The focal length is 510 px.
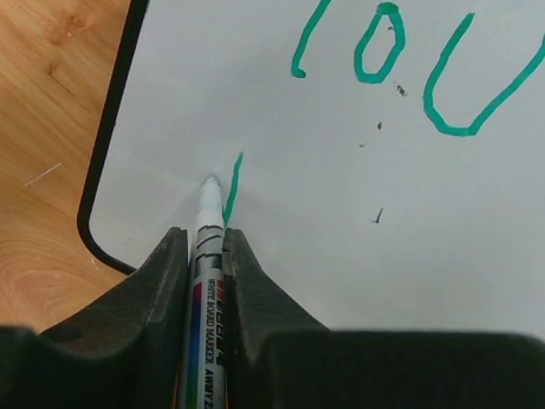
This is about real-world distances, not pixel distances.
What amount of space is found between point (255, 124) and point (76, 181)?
5.00 inches

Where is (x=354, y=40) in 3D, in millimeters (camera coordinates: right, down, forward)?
(25, -51, 158)

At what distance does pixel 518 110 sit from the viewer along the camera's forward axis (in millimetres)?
160

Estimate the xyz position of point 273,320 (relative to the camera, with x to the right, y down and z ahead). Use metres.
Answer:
(0.000, 0.019, 0.085)

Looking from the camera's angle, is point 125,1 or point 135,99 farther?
point 125,1

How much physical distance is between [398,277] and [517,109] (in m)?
0.075

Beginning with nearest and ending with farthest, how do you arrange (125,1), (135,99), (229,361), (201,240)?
(229,361) < (201,240) < (135,99) < (125,1)

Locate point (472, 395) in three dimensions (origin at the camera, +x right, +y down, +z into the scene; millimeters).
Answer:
(12, 12, 33)

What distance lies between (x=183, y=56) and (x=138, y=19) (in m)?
0.019

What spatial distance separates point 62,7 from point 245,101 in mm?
187

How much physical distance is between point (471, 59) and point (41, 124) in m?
0.215

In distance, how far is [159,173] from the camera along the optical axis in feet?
0.644

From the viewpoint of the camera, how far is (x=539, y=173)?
0.555 ft

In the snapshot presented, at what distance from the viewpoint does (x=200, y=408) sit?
0.310 ft

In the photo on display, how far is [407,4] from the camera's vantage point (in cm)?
15.0

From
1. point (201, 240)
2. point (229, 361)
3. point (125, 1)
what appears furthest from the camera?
point (125, 1)

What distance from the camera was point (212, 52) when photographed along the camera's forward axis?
0.550 feet

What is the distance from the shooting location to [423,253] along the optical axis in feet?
0.634

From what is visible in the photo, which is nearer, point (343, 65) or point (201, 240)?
point (201, 240)

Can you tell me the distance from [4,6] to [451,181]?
0.882 feet

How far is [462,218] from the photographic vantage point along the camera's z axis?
18.3 centimetres

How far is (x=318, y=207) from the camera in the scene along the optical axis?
191 millimetres

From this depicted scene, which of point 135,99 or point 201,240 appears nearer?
point 201,240
